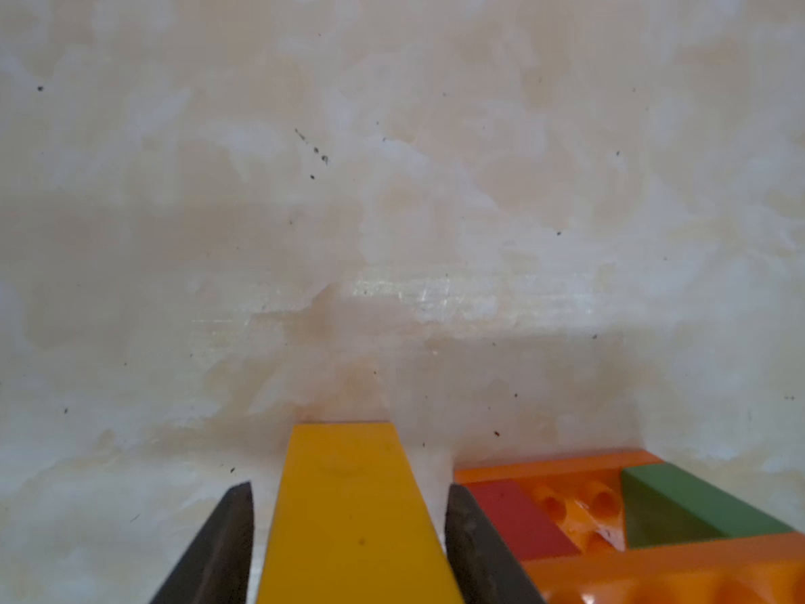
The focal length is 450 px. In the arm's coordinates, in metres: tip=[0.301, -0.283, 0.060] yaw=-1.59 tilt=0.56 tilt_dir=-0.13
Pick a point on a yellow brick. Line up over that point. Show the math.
Yellow brick: pixel (356, 537)
Spot straight below the gripper: (349, 503)
Error right in the picture ≈ 0.000 m
Error up in the picture ≈ 0.001 m
Picture right, in the arm's axes = (cos(yaw), sin(yaw)) = (cos(-1.59), sin(-1.59)) = (-0.019, -1.000)
Picture up, in the arm's axes = (-sin(yaw), cos(yaw)) = (1.000, -0.019)
Move = error right × picture right + error up × picture up = 0.000 × (-0.019, -1.000) + 0.001 × (1.000, -0.019) = (0.001, 0.000) m
Target = tip + move = (0.301, -0.283) + (0.001, 0.000) = (0.302, -0.283) m
Length of the move = √(0.001² + 0.000²) = 0.001 m
Lined up to begin with (within 0.02 m)? 0.001 < 0.02, so yes
